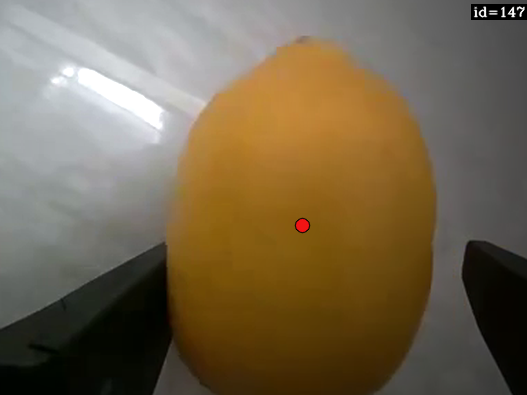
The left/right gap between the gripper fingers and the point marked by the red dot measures 0.7 centimetres left.
